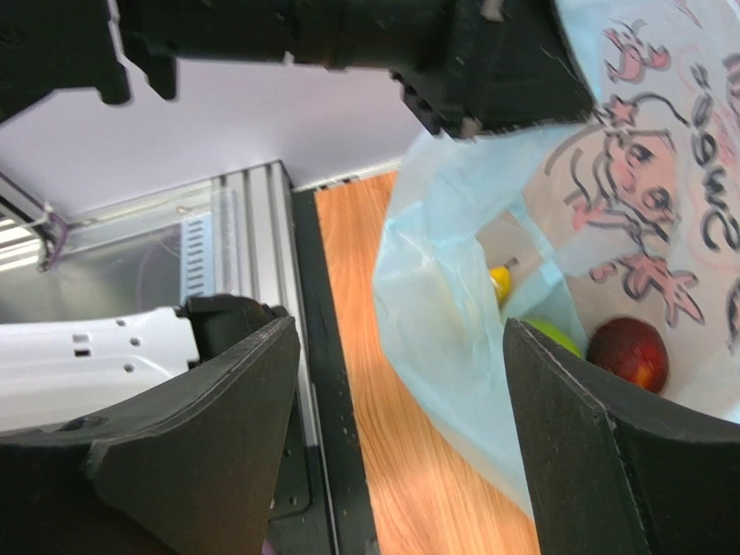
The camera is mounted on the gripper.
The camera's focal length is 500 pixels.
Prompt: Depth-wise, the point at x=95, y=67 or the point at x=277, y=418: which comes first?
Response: I'd say the point at x=277, y=418.

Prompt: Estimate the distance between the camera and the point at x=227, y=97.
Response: That's 55 centimeters.

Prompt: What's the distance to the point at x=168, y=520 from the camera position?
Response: Somewhere near 7 centimeters.

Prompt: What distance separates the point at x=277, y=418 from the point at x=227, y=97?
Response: roughly 50 centimeters

